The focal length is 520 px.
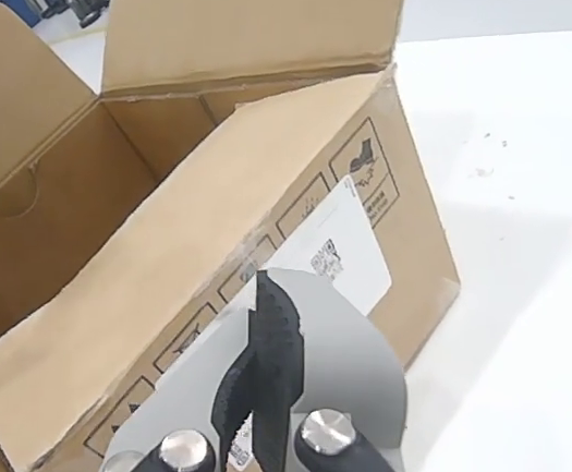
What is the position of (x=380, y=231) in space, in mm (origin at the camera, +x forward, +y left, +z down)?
(272, -46, -1)

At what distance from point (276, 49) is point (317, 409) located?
0.858 ft

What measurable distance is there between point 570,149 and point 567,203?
56mm

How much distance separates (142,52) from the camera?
0.41 m

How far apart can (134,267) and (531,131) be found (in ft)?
1.10

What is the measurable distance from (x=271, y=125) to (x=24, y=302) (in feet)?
1.01

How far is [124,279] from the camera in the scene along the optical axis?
24.5cm

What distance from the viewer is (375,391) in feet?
0.30

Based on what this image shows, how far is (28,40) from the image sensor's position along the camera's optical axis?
1.459 ft

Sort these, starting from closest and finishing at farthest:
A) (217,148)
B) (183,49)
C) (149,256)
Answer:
1. (149,256)
2. (217,148)
3. (183,49)

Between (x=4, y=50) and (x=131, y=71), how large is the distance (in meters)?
0.12

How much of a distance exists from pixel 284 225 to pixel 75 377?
0.350 feet

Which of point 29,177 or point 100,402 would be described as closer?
point 100,402

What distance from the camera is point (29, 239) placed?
0.45 meters

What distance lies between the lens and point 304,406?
88mm

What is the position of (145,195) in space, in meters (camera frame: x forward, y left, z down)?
(0.507, 0.139, -0.036)

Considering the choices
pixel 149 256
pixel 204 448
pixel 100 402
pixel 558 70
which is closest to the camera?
pixel 204 448

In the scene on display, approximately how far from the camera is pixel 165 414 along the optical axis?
3.61 inches

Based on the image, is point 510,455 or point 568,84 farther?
point 568,84

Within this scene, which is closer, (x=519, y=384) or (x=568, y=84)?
(x=519, y=384)

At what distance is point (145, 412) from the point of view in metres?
0.09

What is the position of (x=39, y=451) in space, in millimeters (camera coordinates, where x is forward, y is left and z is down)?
(173, 89, 77)

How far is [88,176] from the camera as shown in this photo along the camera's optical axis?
1.540ft
